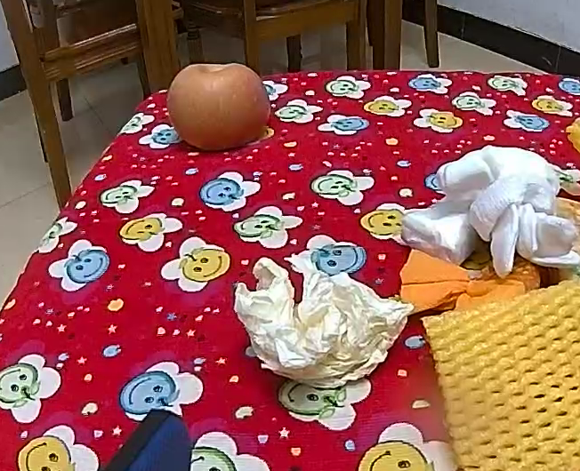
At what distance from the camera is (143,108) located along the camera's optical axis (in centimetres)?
48.5

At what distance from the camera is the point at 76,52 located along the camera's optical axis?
1198mm

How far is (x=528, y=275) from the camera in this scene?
0.23 m

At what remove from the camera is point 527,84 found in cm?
46.0

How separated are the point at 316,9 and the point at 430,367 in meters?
1.21

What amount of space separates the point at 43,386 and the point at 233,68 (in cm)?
25.7

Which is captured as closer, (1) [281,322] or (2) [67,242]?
(1) [281,322]

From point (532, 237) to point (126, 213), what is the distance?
245 mm

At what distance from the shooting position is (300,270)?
11.06 inches

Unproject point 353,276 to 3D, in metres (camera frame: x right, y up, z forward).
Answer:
(0.033, -0.021, 0.279)

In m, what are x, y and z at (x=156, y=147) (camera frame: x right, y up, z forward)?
(-0.107, 0.068, 0.418)

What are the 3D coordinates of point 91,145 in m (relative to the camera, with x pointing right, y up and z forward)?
(-0.669, 0.294, 1.717)

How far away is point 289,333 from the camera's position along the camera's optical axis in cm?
19.9

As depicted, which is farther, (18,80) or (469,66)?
(18,80)

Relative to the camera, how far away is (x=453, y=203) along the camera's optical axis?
26.7cm

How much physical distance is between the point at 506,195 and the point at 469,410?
10.6 centimetres

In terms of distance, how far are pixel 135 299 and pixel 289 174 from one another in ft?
0.45

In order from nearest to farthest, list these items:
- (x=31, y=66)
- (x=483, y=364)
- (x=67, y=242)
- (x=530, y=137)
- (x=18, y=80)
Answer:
(x=483, y=364), (x=67, y=242), (x=530, y=137), (x=31, y=66), (x=18, y=80)

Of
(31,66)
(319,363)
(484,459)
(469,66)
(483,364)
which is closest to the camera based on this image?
(484,459)

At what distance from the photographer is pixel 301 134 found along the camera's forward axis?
408mm

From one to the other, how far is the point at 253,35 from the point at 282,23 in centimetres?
8.0

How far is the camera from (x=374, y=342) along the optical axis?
0.722 feet

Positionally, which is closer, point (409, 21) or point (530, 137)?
point (530, 137)
